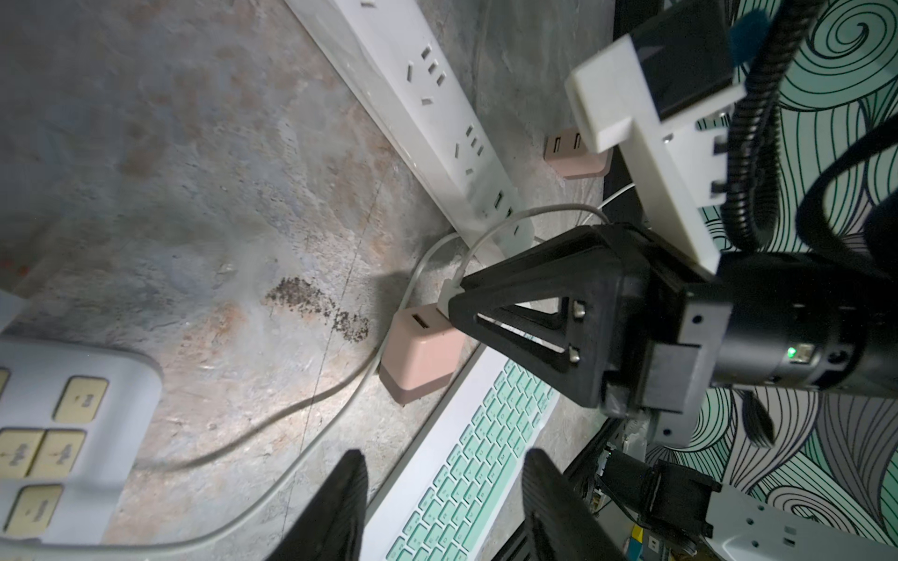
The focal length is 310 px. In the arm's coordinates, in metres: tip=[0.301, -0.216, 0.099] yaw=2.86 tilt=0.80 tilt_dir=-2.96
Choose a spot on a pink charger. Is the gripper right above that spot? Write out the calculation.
Pink charger: pixel (425, 343)
Going straight down, the gripper lands at: (322, 370)
Offset right in the image ≈ 0.041 m
Offset up in the image ≈ 0.012 m
Image right, in the arm's axes = (cos(yaw), sin(yaw)) = (cos(2.86), sin(2.86)) = (-0.961, 0.278)
Image up, in the arm's axes = (-sin(yaw), cos(yaw)) = (-0.278, -0.961)
Move = offset right * image right + offset up * image up = 0.041 * (-0.961, 0.278) + 0.012 * (-0.278, -0.961) = (-0.043, 0.000) m
New position = tip + move = (0.301, -0.216) + (-0.043, 0.000) = (0.258, -0.216) m
Length of the move = sqrt((-0.043)^2 + 0.000^2) = 0.043 m
Lined up (within 0.02 m)? 0.043 >= 0.02, so no
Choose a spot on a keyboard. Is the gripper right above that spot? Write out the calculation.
Keyboard: pixel (435, 507)
Going straight down, the gripper lands at: (322, 370)
Offset right in the image ≈ 0.078 m
Offset up in the image ≈ -0.122 m
Image right, in the arm's axes = (cos(yaw), sin(yaw)) = (cos(2.86), sin(2.86)) = (-0.961, 0.278)
Image up, in the arm's axes = (-sin(yaw), cos(yaw)) = (-0.278, -0.961)
Move = offset right * image right + offset up * image up = 0.078 * (-0.961, 0.278) + (-0.122) * (-0.278, -0.961) = (-0.041, 0.139) m
New position = tip + move = (0.301, -0.216) + (-0.041, 0.139) = (0.260, -0.077) m
Length of the move = sqrt((-0.041)^2 + 0.139^2) = 0.145 m
Lined up (within 0.02 m)? 0.145 >= 0.02, so no
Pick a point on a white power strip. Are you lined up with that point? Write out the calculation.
White power strip: pixel (375, 39)
Going straight down, the gripper lands at: (322, 370)
Offset right in the image ≈ 0.017 m
Offset up in the image ≈ 0.139 m
Image right, in the arm's axes = (cos(yaw), sin(yaw)) = (cos(2.86), sin(2.86)) = (-0.961, 0.278)
Image up, in the arm's axes = (-sin(yaw), cos(yaw)) = (-0.278, -0.961)
Move = offset right * image right + offset up * image up = 0.017 * (-0.961, 0.278) + 0.139 * (-0.278, -0.961) = (-0.055, -0.129) m
New position = tip + move = (0.301, -0.216) + (-0.055, -0.129) = (0.246, -0.345) m
Length of the move = sqrt((-0.055)^2 + (-0.129)^2) = 0.140 m
Lined up (within 0.02 m)? 0.140 >= 0.02, so no
